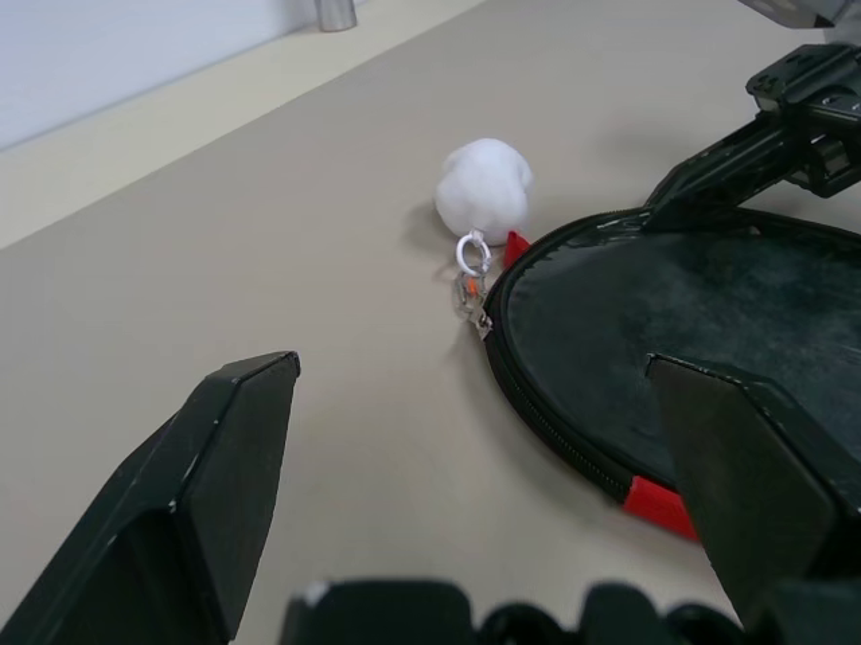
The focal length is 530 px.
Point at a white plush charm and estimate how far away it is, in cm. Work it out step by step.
Pixel: (482, 191)
Endpoints: (475, 230), (497, 140)
Apparent size = sqrt((497 - 475)**2 + (230 - 140)**2) = 93 px
Actual size ~ 5.0 cm
Depth = focal length * actual size / apparent size = 530 * 5.0 / 93 = 28.5 cm
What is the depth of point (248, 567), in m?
0.07
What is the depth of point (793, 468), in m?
0.06
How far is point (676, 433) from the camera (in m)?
0.09
